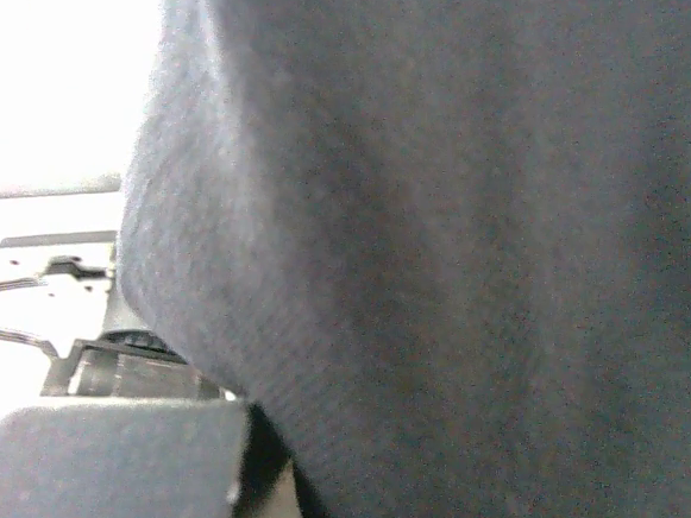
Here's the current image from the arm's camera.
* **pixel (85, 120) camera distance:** 22.4 centimeters
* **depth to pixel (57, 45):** 19.4 centimeters
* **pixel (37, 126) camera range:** 22.6 centimeters
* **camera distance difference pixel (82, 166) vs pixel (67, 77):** 4.3 centimeters
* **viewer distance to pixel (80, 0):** 17.9 centimeters
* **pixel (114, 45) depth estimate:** 19.4 centimeters
